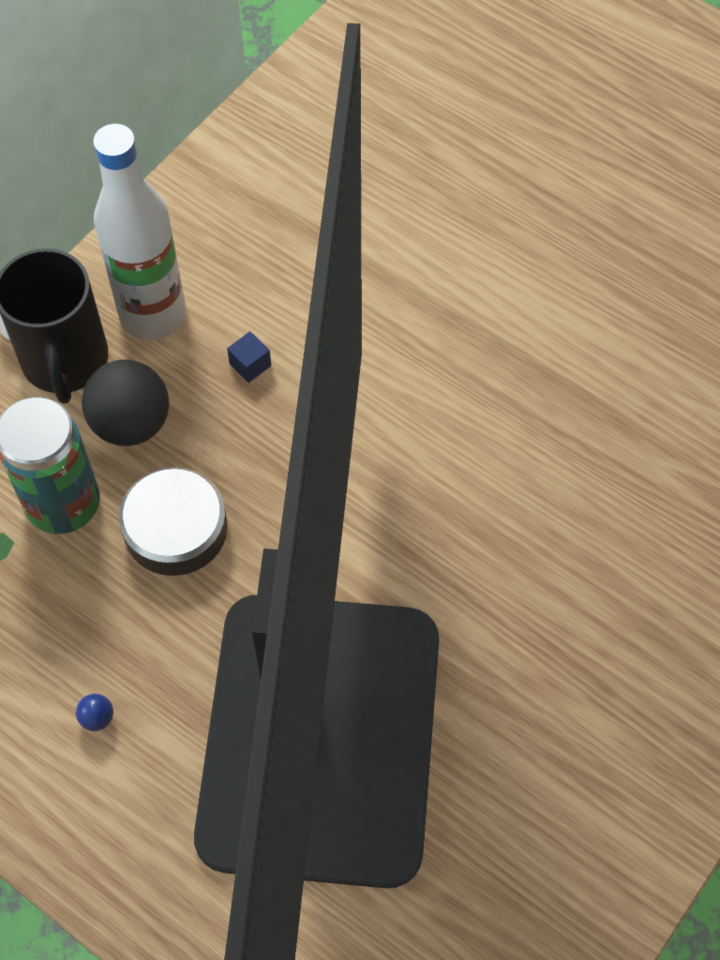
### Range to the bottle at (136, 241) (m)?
Approximately 1.20 m.

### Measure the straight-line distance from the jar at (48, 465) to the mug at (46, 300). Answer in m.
Approximately 0.22 m.

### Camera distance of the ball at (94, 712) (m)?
Approximately 1.14 m.

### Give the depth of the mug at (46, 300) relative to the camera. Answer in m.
Approximately 1.30 m.

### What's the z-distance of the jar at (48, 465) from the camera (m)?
Approximately 1.13 m.

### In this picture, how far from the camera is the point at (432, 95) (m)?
Approximately 1.45 m.

